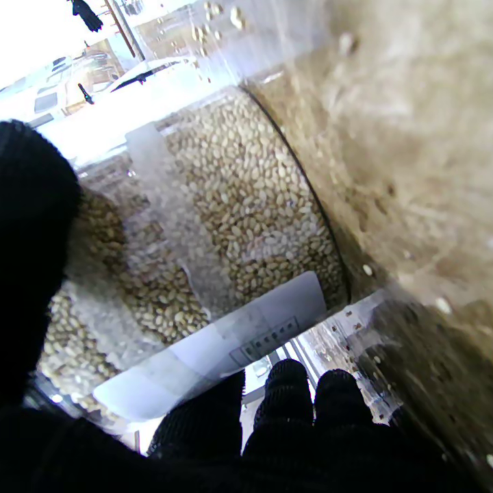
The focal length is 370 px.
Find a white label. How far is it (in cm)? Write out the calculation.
Pixel: (233, 335)
Opposite edges: (110, 411), (322, 293)
Size in pixels = sqrt((322 - 110)^2 + (411 - 293)^2) = 243 px
Physical size: about 5.8 cm
Distance = focal length * physical size / size in pixels = 370 * 5.8 / 243 = 8.8 cm
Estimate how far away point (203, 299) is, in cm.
8.5
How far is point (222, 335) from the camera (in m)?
0.089
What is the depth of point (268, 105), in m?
0.087
